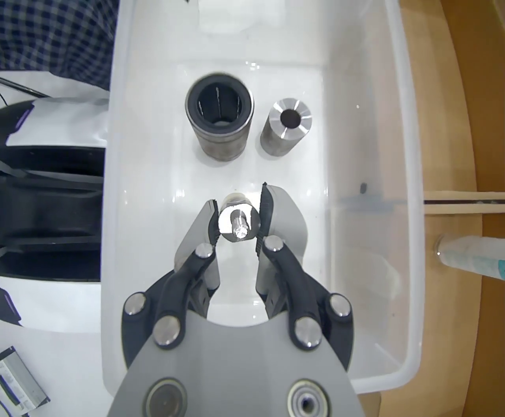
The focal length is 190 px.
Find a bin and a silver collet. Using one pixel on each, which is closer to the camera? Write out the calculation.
Bin: at (406, 197), depth: about 11.7 cm
Silver collet: at (287, 129), depth: about 16.1 cm
Comparison: 11.7 < 16.1
Closer: bin
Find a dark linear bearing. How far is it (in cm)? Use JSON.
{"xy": [219, 117], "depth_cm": 19.2}
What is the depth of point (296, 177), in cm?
21.2
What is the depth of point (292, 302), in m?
0.07
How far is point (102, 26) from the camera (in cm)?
33.8
